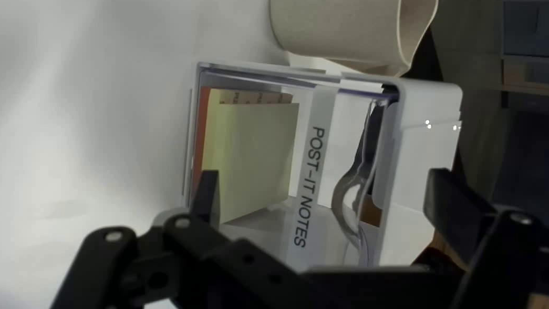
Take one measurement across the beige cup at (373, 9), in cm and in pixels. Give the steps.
Actual size ≈ 12.3 cm
Edges: (270, 9), (436, 9)
Size in pixels = 436 - 270 = 166 px
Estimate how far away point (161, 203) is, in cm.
25.4
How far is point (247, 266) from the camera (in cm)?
8.9
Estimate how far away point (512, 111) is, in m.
4.969
